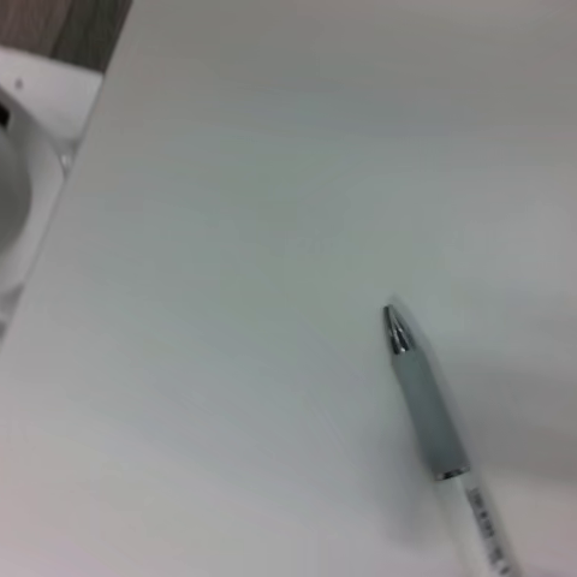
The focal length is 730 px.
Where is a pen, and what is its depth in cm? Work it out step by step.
Position in the image: (474, 528)
Edges: (423, 454), (459, 438)
Span in pixels = √((459 − 423)² + (454 − 438)²) = 39 px
Physical span ≈ 1.2 cm
Depth = focal length × physical span ÷ span in pixels = 730 × 1.2 ÷ 39 = 22.5 cm
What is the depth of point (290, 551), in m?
0.227
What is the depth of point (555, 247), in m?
0.239
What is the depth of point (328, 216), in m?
0.246
